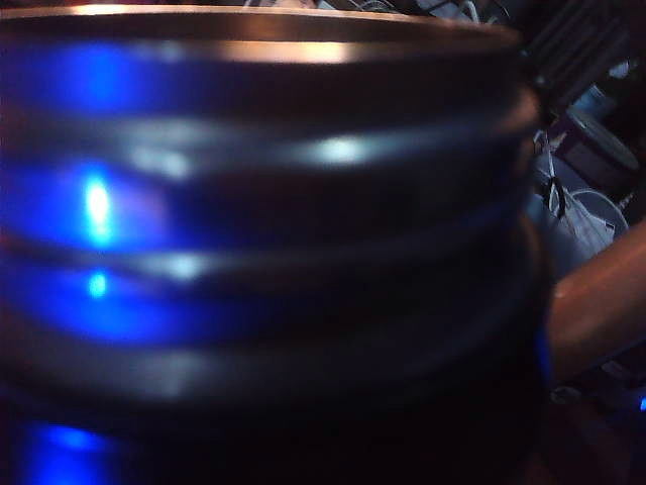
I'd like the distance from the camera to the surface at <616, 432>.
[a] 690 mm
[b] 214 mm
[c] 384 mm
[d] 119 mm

[c]

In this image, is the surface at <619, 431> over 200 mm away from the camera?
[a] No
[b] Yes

[b]

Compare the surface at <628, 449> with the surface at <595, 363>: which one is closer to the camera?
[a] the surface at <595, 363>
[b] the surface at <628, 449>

[a]

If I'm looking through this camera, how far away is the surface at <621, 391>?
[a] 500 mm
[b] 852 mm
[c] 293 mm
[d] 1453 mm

[c]

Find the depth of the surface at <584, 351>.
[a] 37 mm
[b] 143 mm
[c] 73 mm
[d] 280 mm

[d]

